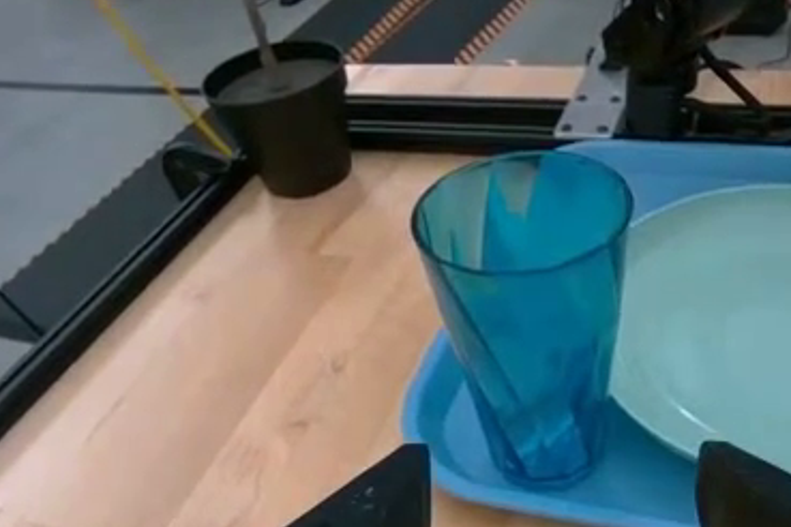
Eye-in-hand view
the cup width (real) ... 8cm
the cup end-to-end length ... 15cm
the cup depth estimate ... 28cm
